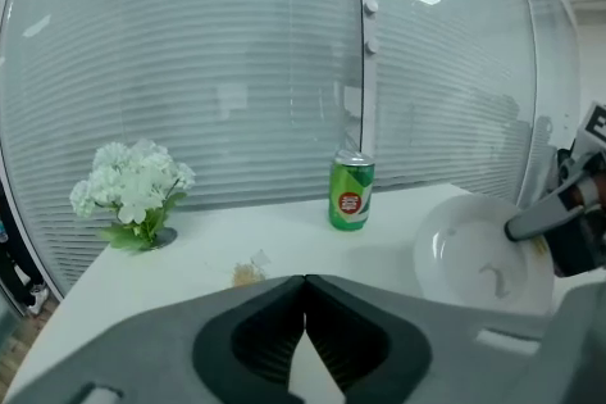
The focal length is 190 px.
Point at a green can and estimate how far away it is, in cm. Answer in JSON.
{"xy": [352, 169], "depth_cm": 26.0}
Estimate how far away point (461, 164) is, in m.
0.567
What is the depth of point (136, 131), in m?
0.322
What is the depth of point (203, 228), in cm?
29.8
